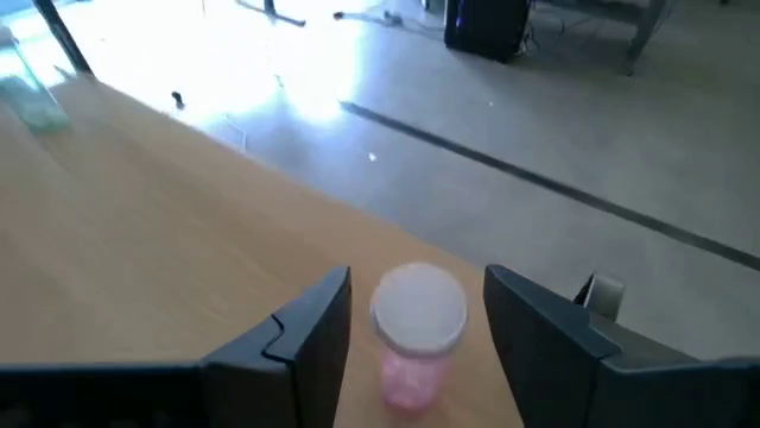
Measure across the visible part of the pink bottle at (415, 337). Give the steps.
True span ~ 2.0 cm
Edge pixels: (381, 337), (458, 337)
Apparent span = 458 - 381 = 77 px
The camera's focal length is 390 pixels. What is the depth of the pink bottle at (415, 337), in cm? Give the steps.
Depth = focal length * true span / apparent span = 390 * 2.0 / 77 = 10.1 cm
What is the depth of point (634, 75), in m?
2.361
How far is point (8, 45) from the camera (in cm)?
23.1
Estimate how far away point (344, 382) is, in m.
0.150
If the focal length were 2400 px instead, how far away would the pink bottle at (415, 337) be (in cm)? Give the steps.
Depth = focal length * true span / apparent span = 2400 * 2.0 / 77 = 62.3 cm
